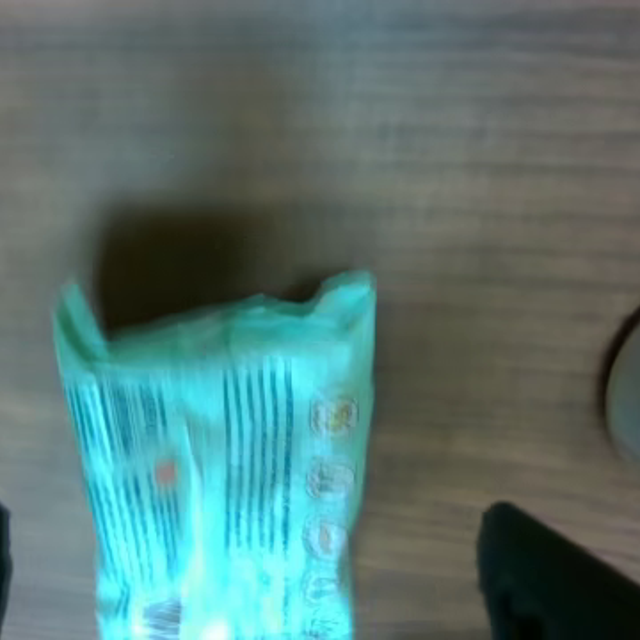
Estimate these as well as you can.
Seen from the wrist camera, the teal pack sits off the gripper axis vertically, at 0.9 cm up.
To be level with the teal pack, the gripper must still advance 2.5 cm.
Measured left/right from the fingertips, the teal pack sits 0.7 cm left.
